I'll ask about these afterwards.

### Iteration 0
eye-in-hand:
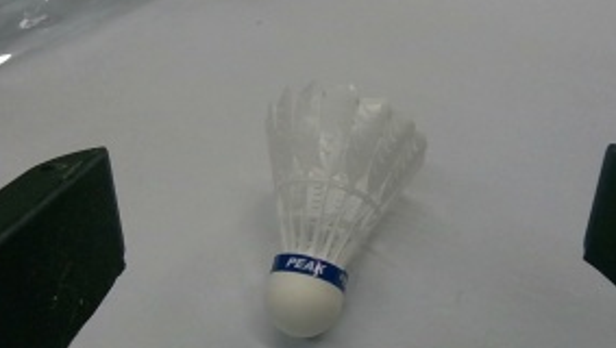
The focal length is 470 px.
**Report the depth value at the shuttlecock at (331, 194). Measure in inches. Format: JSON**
{"estimate_in": 6.3}

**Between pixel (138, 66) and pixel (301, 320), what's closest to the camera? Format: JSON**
{"estimate": "pixel (301, 320)"}

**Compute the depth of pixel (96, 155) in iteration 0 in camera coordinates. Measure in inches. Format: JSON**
{"estimate_in": 3.2}

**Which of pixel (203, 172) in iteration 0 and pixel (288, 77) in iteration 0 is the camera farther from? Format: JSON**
{"estimate": "pixel (288, 77) in iteration 0"}


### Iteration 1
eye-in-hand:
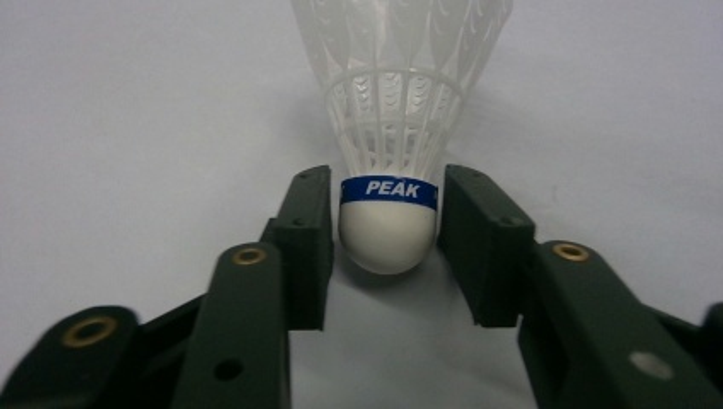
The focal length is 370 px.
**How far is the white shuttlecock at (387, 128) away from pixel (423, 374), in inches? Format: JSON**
{"estimate_in": 2.5}


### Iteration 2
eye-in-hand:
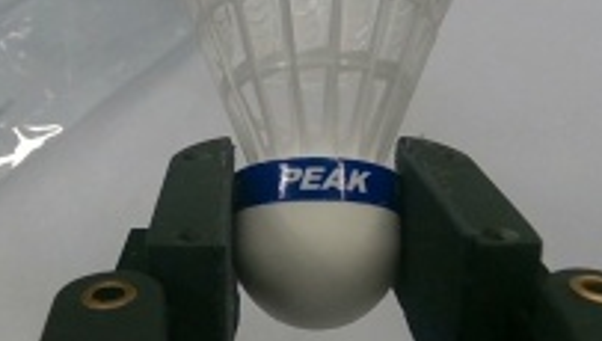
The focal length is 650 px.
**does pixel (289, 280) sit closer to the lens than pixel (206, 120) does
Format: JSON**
{"estimate": true}

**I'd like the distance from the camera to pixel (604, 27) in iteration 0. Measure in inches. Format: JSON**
{"estimate_in": 11.2}

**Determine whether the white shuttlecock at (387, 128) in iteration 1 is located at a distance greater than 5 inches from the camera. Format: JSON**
{"estimate": false}

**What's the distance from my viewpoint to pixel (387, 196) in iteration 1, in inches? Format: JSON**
{"estimate_in": 3.4}

